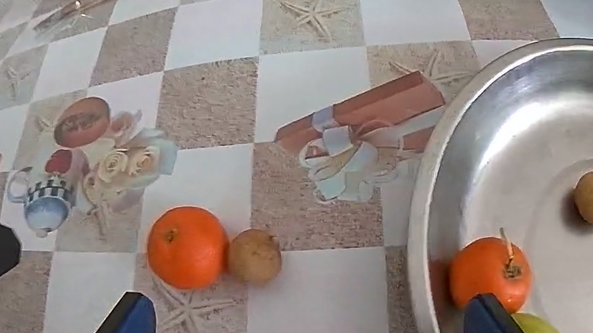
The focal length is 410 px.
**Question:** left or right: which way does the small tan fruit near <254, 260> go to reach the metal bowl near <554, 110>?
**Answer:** Right

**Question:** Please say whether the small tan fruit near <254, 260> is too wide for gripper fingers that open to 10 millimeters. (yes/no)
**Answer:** Yes

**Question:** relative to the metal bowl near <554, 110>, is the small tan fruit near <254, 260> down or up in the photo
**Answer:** Down

